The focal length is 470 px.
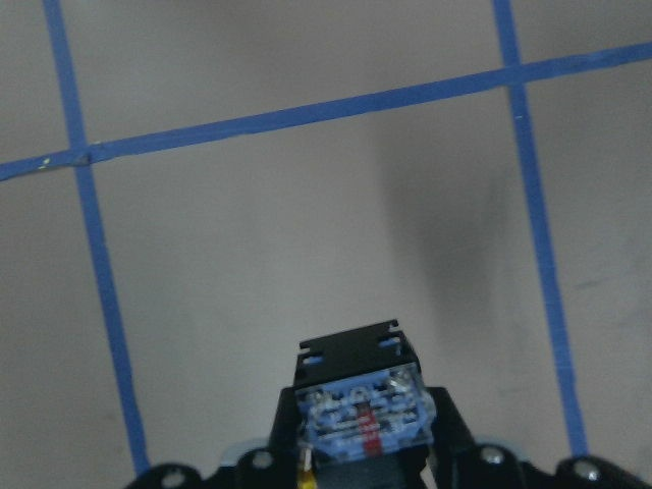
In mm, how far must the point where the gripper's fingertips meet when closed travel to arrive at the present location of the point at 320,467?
38

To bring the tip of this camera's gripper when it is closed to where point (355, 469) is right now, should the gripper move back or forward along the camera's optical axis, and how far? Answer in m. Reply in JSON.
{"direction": "back", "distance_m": 0.035}

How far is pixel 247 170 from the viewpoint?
263 mm

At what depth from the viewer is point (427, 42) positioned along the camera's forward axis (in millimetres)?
257

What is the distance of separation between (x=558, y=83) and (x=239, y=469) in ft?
0.817

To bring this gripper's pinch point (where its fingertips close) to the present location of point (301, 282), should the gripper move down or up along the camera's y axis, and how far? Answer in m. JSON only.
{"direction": "up", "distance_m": 0.037}

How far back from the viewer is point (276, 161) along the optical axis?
26.2cm

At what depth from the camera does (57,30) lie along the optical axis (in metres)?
0.264

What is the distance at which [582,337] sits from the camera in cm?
25.9

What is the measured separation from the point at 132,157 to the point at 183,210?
41mm

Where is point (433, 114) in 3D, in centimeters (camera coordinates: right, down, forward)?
(5.8, -7.2, 25.8)

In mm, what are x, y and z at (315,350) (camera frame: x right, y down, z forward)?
(-4, 32, 143)

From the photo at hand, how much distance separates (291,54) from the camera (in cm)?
26.0

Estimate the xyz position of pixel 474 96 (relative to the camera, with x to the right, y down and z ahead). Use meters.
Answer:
(0.080, -0.082, 0.257)

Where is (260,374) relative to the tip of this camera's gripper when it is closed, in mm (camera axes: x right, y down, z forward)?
(-50, 14, 105)

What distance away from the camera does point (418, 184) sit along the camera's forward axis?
25.9 centimetres

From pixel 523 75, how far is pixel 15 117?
0.929ft

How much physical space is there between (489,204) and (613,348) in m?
0.105

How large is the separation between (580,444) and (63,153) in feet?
1.085

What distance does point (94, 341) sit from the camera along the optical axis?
0.268 meters

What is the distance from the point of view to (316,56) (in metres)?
0.259

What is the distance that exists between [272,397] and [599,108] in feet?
0.785
